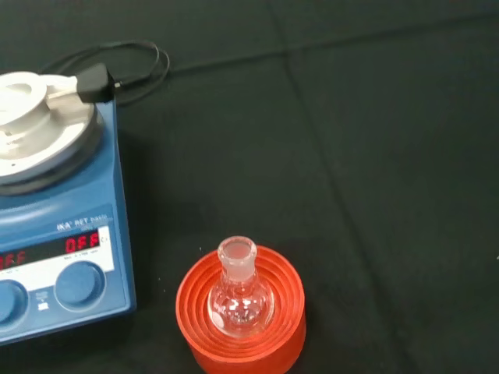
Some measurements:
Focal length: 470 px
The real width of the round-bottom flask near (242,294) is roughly 0.042 meters.
